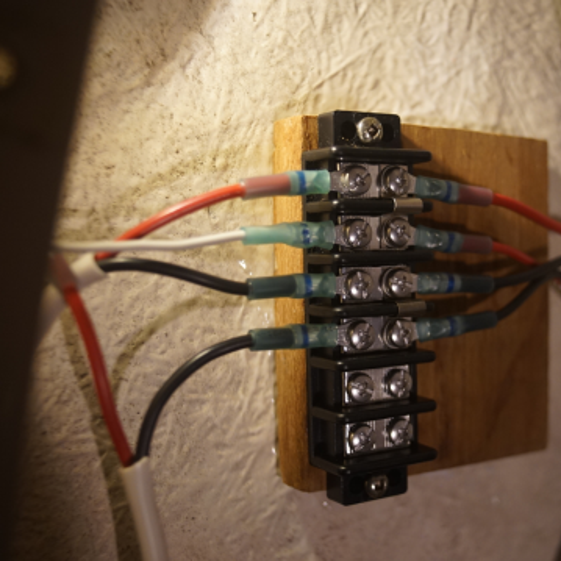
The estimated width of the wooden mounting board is 77 mm.
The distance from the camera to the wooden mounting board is 239 mm.
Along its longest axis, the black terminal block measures 90 mm.
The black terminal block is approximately 29 mm in width.
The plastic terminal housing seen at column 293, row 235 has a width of 5 mm.
